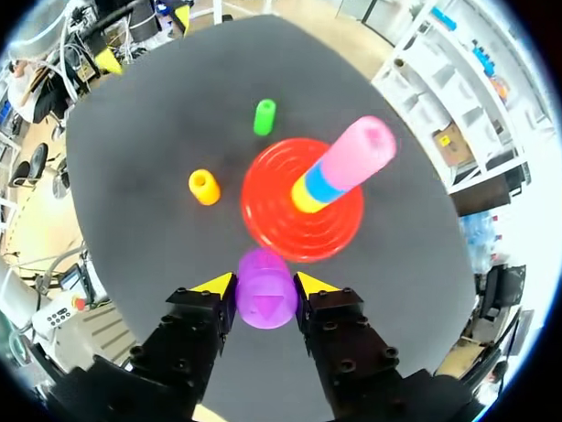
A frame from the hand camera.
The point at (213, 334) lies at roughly 6.3 cm from the camera.
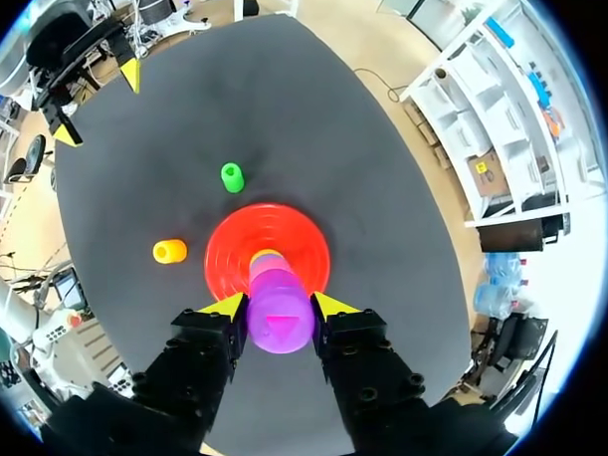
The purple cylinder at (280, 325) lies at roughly 7.7 cm from the camera.
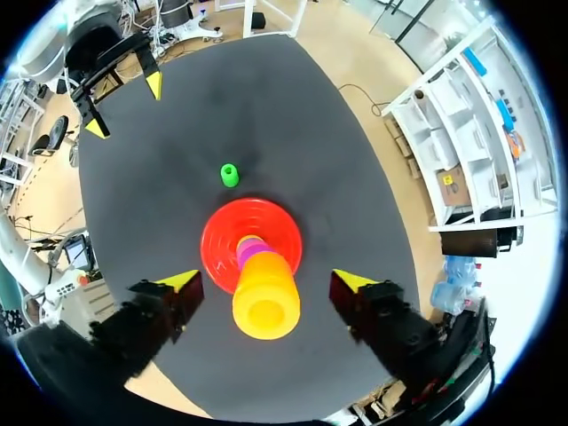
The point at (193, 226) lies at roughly 30.8 cm from the camera.
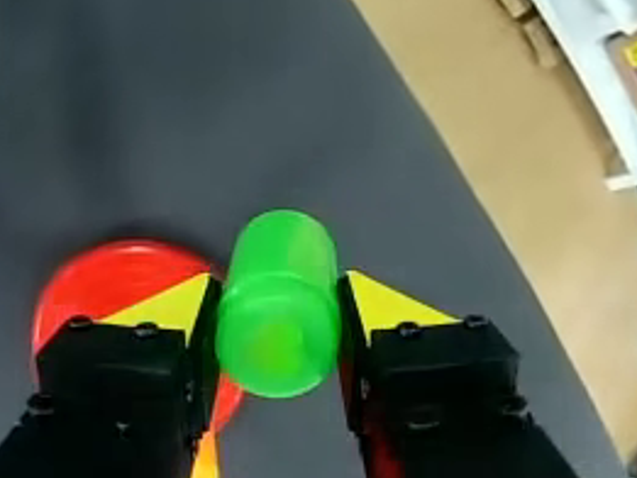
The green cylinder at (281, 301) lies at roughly 9.8 cm from the camera.
